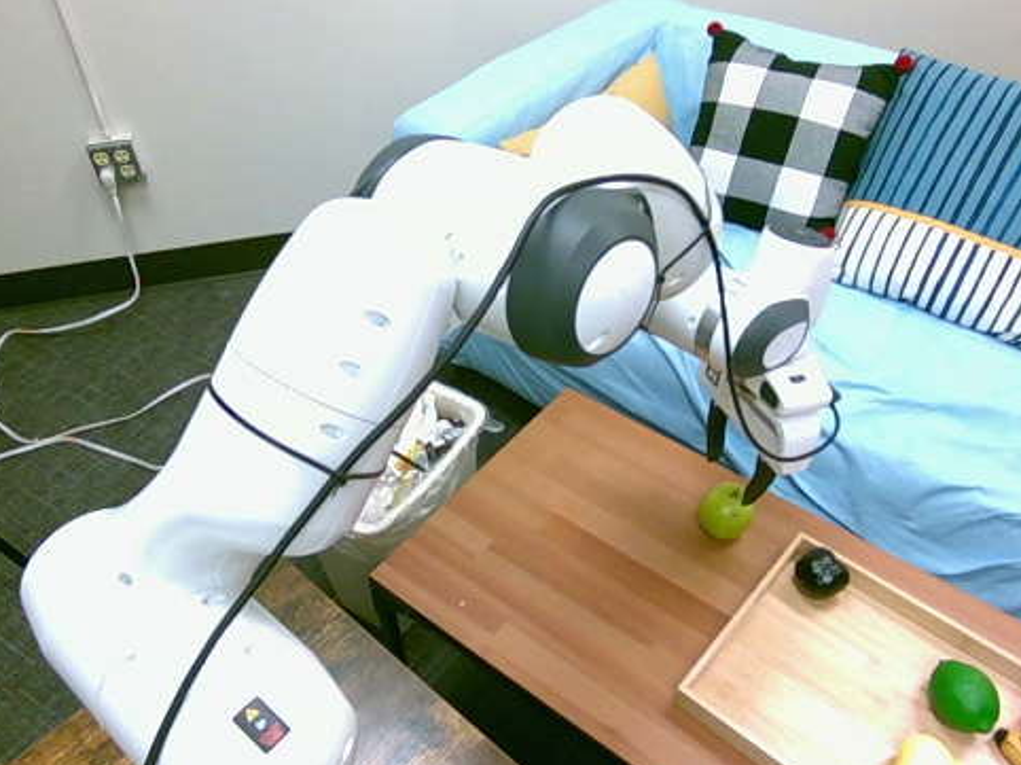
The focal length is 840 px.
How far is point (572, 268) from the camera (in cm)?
46.1
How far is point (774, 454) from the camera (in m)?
0.943
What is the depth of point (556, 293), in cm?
46.7
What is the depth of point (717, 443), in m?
1.085
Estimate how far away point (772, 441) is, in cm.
94.3
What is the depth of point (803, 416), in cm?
90.8
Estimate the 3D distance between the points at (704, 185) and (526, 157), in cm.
15.3
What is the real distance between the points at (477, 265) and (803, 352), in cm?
53.9
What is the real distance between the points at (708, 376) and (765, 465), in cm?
14.5
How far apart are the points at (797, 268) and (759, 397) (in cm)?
16.1
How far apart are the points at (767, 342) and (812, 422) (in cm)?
14.9
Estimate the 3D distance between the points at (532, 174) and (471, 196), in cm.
3.9
